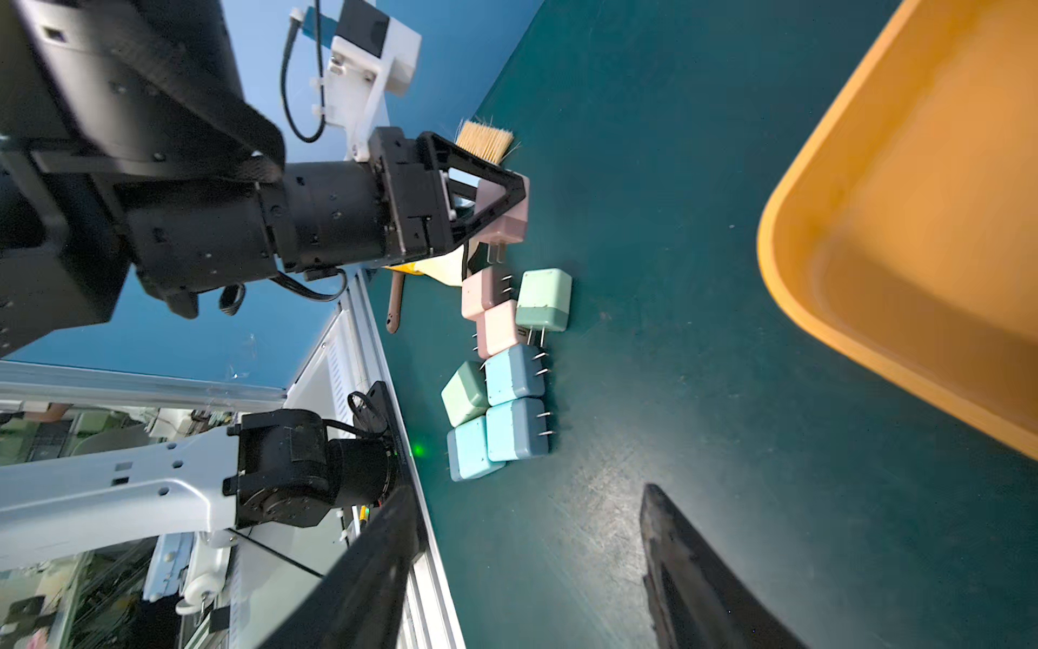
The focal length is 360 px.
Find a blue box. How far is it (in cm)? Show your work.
Pixel: (513, 382)
Endpoints: (486, 379), (542, 368)
Size in the image = sqrt((542 - 486)^2 + (379 - 368)^2) = 57 px
Actual size: about 5.1 cm
Distance from the camera = focal length * actual size / size in the image = 360 * 5.1 / 57 = 32.2 cm
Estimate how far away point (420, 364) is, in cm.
43.1
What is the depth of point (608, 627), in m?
0.231
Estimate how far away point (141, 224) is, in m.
0.148
